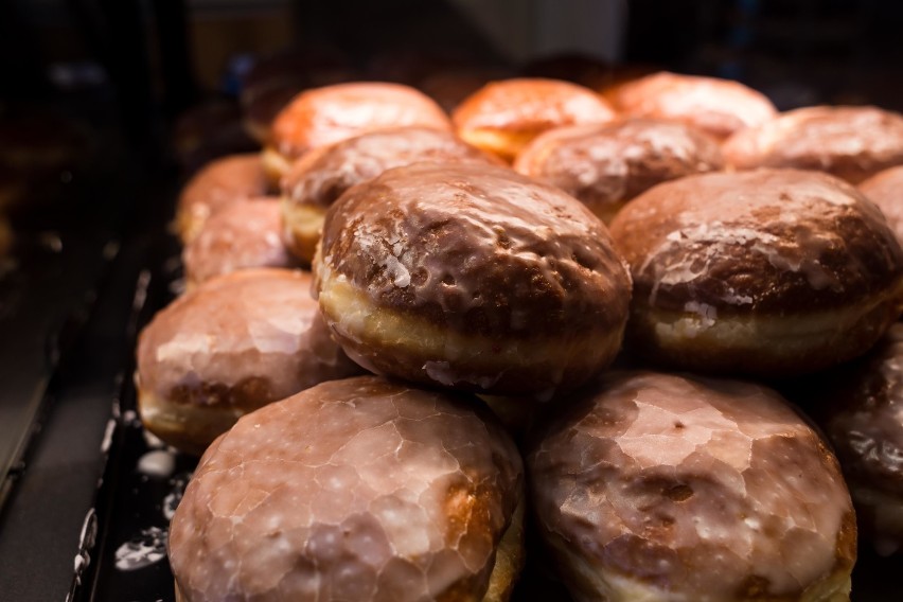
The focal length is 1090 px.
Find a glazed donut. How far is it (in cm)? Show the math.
Pixel: (471, 280)
Endpoints: (320, 248), (625, 312)
Apparent span = √((625 − 320)² + (312 − 248)²) = 312 px
Actual span ≈ 8.8 cm
Distance = focal length × actual span / apparent span = 1090 × 8.8 / 312 = 30.7 cm
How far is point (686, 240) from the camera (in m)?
0.331
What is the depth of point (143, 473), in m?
0.372
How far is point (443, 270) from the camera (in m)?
0.298
